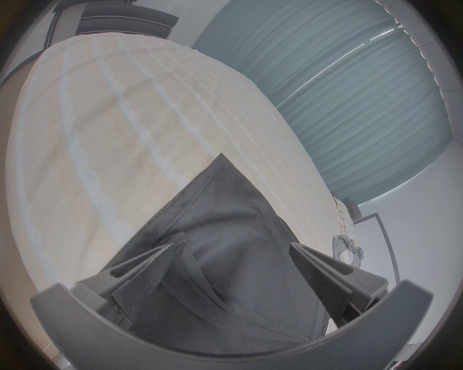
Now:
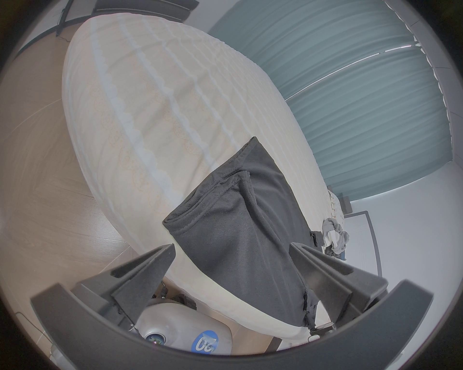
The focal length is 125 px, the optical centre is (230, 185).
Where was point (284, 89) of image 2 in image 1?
[275, 94]
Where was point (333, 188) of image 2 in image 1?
[338, 194]
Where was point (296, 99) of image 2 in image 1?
[288, 104]
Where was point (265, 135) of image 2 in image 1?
[242, 151]
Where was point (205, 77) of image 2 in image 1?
[144, 85]
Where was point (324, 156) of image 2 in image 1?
[325, 161]
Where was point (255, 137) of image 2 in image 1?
[221, 156]
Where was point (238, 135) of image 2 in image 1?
[185, 161]
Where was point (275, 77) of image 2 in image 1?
[263, 84]
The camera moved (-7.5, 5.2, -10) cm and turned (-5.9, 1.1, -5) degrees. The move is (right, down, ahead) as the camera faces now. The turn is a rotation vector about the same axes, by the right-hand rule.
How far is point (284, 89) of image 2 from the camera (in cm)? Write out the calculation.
In image 1: (275, 94)
Lens distortion: too large to triangulate
Depth by eye ≈ 122.0 cm
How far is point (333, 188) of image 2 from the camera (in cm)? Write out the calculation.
In image 1: (338, 194)
Lens distortion: too large to triangulate
Depth by eye ≈ 155.9 cm
